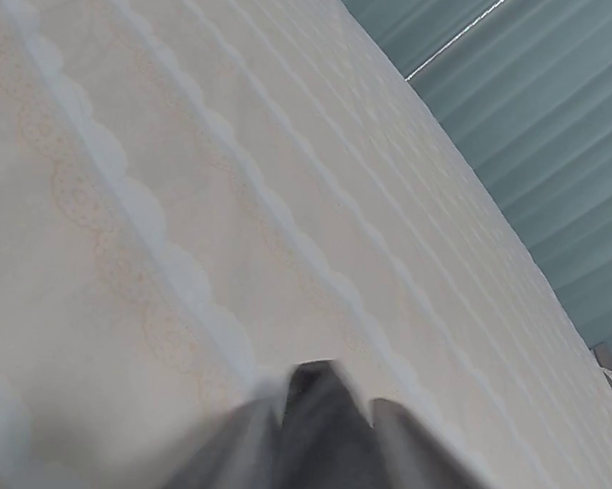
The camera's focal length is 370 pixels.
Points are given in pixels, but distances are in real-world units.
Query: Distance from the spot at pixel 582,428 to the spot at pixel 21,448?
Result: 0.659 meters
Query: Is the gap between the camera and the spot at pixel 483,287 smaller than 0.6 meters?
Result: yes
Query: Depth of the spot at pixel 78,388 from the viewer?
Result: 0.090 meters
